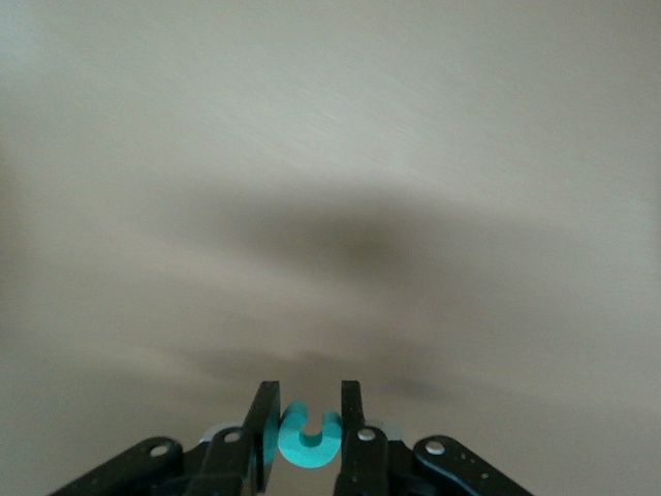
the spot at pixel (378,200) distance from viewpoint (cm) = 19
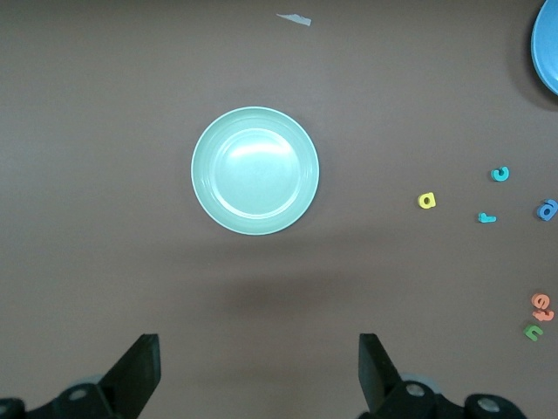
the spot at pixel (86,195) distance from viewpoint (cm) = 55
